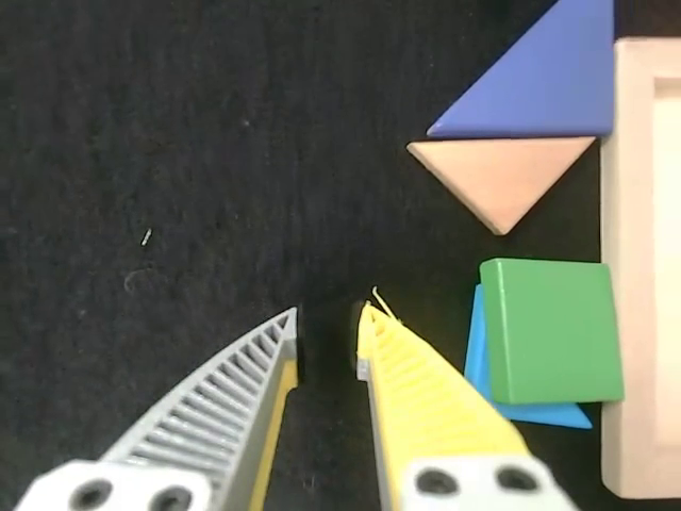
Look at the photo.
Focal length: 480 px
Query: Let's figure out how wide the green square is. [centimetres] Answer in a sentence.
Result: A grasp on the green square requires a jaw opening of about 3cm.
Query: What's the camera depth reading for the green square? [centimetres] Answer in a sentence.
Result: The z-distance from the camera to the green square is 12cm.
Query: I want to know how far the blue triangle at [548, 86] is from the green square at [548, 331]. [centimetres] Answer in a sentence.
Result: The actual distance between the blue triangle at [548, 86] and the green square is close to 6cm.
